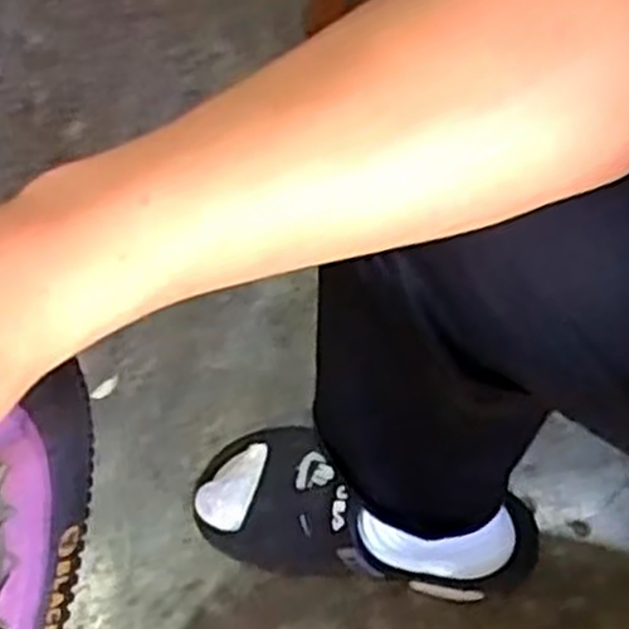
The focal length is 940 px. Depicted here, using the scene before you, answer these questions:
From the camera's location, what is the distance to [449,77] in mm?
285

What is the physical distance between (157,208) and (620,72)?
0.150 m

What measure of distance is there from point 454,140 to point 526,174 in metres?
0.029

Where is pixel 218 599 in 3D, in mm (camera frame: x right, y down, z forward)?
(-79, 233, 789)

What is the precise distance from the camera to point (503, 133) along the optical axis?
0.951ft

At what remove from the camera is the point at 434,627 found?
2.558 feet

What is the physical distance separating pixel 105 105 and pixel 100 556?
472 millimetres

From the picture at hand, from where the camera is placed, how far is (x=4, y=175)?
3.205 ft

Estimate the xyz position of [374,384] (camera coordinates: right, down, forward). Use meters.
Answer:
(0.042, 0.049, 0.666)

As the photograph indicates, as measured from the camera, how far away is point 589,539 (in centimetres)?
81.0

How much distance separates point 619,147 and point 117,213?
0.164 meters

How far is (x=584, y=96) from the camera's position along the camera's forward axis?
0.953 feet

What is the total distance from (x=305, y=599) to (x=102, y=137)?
525 mm

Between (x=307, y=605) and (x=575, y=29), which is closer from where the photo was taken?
(x=575, y=29)

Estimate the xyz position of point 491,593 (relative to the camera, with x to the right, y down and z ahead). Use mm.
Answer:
(141, 221, 760)

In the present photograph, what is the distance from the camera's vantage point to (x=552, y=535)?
814mm

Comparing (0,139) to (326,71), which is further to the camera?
(0,139)

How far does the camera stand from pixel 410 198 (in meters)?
0.293

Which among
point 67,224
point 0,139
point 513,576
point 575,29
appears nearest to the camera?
point 67,224

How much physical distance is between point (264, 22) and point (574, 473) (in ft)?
1.904

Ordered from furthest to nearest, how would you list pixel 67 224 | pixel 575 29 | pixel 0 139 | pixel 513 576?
pixel 0 139 → pixel 513 576 → pixel 575 29 → pixel 67 224

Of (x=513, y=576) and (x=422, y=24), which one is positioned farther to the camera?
(x=513, y=576)

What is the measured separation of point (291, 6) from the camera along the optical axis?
1044 millimetres
